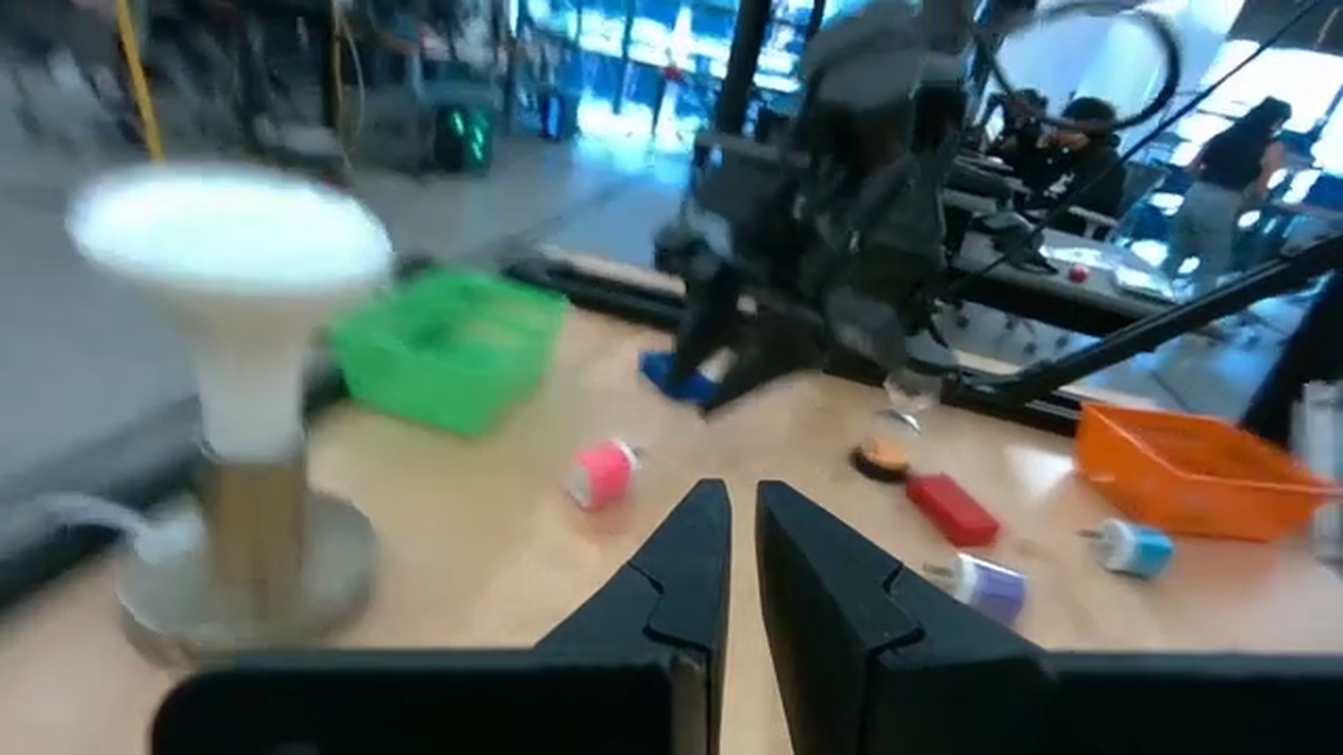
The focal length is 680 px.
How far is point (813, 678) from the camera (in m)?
0.077
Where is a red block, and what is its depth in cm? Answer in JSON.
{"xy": [968, 525], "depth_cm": 43.5}
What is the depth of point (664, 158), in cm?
454.5
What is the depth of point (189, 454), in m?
0.347
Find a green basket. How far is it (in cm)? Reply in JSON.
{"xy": [450, 370], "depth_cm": 41.5}
